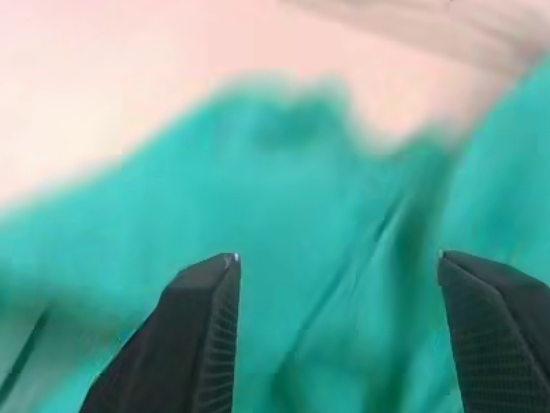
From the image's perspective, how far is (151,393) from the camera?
0.063m

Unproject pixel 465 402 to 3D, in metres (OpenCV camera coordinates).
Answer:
(0.032, 0.033, 0.087)

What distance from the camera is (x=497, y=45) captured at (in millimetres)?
403

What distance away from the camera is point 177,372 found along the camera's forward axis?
0.215ft

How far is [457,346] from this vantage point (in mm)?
92

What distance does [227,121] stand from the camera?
0.283 m

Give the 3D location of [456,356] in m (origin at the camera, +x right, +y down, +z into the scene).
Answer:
(0.032, 0.027, 0.094)

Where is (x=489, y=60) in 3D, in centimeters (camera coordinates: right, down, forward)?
(15.6, -10.6, 38.9)

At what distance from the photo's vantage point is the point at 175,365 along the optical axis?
2.62 inches

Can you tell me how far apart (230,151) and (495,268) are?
190mm

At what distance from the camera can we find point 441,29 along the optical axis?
41.1cm

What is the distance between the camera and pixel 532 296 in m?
0.073

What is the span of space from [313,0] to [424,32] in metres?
0.091

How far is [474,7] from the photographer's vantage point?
0.436 metres

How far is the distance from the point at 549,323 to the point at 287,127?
0.230 m
